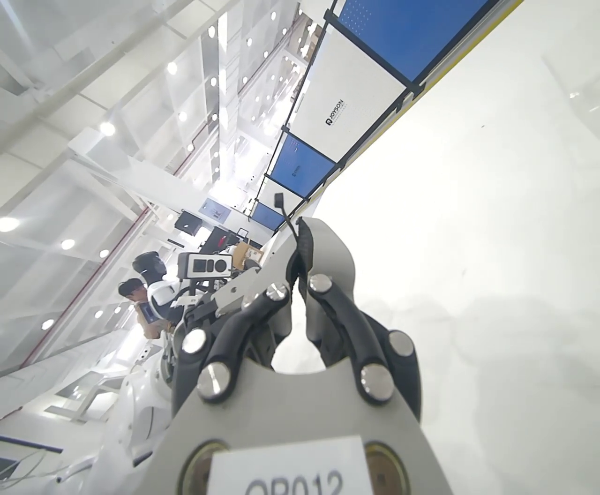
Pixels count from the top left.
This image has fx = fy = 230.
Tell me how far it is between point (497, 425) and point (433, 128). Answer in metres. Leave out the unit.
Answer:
0.36
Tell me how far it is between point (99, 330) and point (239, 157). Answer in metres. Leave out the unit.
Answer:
7.27
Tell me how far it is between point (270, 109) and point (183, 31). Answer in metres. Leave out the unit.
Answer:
2.92
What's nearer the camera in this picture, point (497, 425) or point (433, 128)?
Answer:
point (497, 425)
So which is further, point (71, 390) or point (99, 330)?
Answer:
point (99, 330)
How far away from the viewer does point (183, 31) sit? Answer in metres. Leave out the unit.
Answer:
5.42
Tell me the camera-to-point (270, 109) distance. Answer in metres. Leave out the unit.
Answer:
7.41
